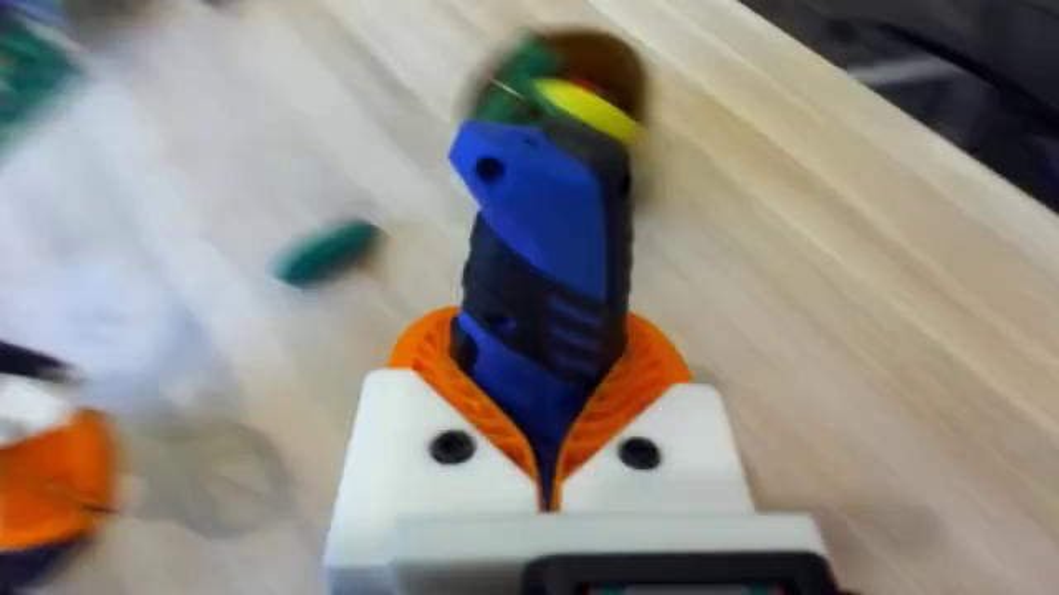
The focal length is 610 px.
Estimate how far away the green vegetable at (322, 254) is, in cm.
50.9
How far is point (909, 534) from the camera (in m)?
0.392
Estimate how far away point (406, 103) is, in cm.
58.4
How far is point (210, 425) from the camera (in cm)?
49.9
